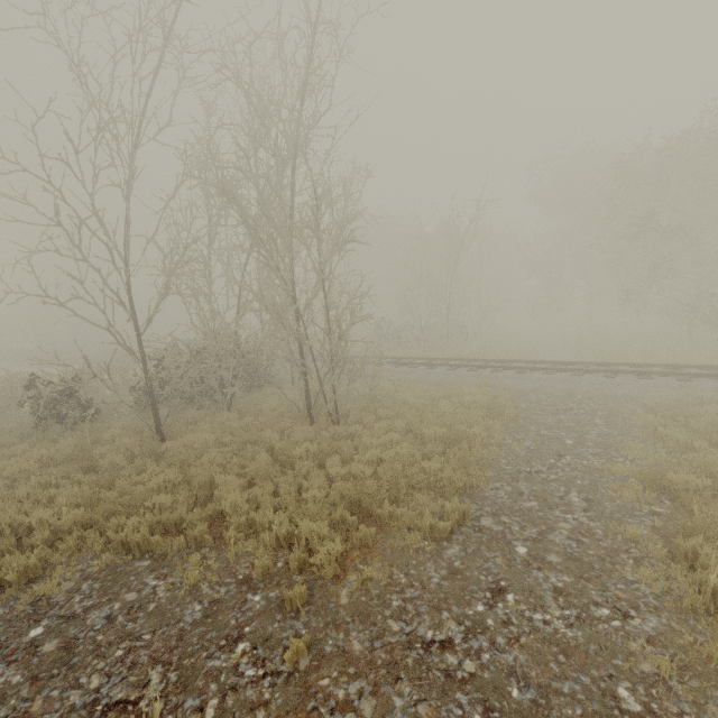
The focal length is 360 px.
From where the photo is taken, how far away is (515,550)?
5.72 meters

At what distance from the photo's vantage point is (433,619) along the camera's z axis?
4.60 metres

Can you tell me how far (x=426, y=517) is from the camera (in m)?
6.33

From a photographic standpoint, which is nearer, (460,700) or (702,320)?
(460,700)

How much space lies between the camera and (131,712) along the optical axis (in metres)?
3.79

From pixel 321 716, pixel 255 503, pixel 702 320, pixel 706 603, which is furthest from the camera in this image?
pixel 702 320

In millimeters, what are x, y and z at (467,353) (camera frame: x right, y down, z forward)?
(6908, -322, 22906)

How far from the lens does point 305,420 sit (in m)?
12.0

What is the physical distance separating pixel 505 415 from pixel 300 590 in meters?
8.54

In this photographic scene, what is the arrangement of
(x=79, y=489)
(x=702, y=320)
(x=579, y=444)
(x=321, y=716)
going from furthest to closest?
(x=702, y=320)
(x=579, y=444)
(x=79, y=489)
(x=321, y=716)

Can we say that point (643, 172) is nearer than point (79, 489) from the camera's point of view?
No

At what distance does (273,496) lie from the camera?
25.5ft

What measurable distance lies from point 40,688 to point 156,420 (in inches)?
324

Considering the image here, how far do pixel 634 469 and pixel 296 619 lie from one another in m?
7.47

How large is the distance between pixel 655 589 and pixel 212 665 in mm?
5698

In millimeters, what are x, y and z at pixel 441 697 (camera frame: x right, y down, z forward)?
(850, 3487, 3701)

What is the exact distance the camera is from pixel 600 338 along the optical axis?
2353 centimetres

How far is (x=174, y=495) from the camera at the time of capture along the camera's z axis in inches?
306

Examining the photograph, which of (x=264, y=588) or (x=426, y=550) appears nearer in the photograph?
(x=264, y=588)

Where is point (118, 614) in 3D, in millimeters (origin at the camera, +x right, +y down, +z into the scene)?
(-3409, 3616, 5086)

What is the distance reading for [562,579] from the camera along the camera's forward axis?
5078mm
